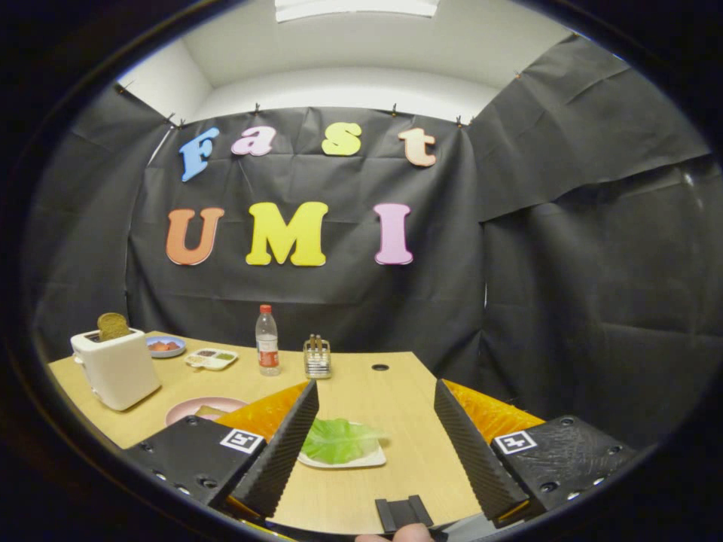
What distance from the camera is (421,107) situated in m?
1.12

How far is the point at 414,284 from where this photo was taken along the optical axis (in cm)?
105.0

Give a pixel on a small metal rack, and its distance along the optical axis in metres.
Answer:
(317, 357), 0.620 metres

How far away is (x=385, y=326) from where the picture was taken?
40.64 inches

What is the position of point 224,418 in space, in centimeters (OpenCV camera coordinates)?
(-6.9, 7.9, 7.9)

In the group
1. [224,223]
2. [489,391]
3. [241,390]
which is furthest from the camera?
[224,223]

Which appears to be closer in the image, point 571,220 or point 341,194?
point 571,220

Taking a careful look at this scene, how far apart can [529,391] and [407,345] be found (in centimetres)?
58.2

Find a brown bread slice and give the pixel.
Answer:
(113, 326)

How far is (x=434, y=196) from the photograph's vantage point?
105.1 centimetres

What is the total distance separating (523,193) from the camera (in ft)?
2.38

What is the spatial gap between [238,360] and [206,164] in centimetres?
110.0

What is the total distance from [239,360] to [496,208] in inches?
48.01

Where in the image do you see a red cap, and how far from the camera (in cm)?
(266, 309), 61.3 cm

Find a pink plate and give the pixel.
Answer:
[183,410]

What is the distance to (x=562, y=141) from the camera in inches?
18.14

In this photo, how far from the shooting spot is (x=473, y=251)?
3.319ft

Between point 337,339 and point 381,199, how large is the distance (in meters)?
0.74

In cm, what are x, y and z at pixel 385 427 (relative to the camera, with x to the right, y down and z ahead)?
(3.4, 33.0, 35.2)

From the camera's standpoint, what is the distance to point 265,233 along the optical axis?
3.303 feet

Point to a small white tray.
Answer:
(367, 458)

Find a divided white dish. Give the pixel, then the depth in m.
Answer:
(212, 358), 0.625 m
